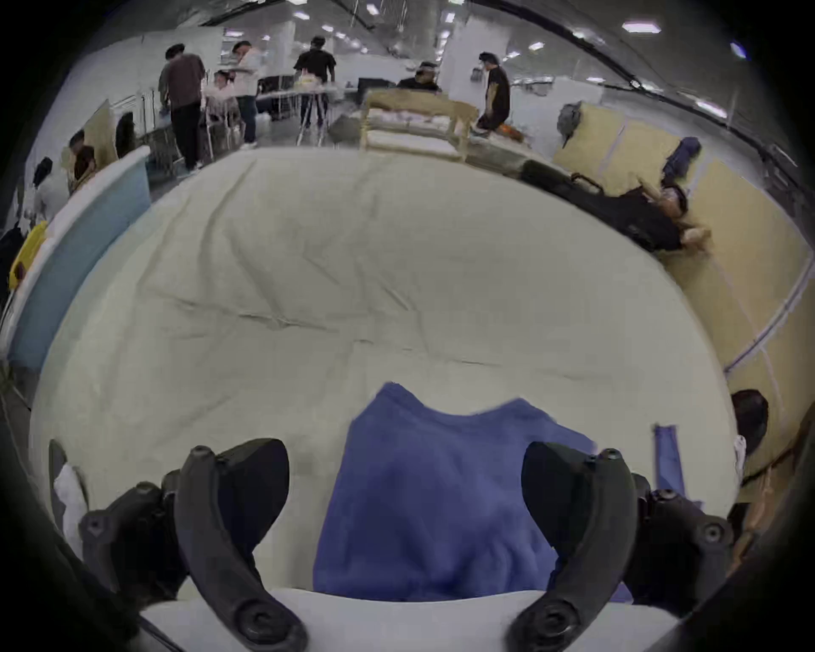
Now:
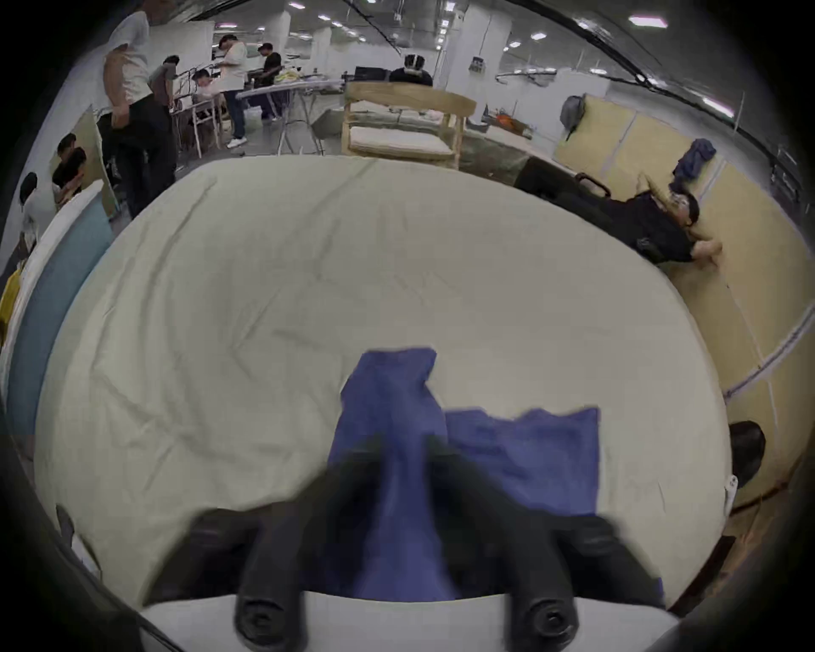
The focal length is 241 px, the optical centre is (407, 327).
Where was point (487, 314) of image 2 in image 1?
[503, 253]
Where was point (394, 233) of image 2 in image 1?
[425, 200]
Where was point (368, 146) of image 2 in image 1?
[386, 146]
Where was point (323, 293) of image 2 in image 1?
[378, 229]
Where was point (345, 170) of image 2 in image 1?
[374, 159]
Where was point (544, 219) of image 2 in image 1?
[543, 203]
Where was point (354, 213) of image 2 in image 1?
[390, 186]
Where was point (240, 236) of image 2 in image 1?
[296, 195]
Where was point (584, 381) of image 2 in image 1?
[587, 307]
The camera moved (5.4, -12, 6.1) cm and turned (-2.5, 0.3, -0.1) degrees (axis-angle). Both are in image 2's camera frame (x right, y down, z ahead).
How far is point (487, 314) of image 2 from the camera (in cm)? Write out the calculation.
In image 1: (503, 253)
Lens distortion: too large to triangulate
Depth ≈ 29.8 cm
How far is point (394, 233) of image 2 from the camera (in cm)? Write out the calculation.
In image 1: (425, 200)
Lens distortion: too large to triangulate
Depth ≈ 36.1 cm
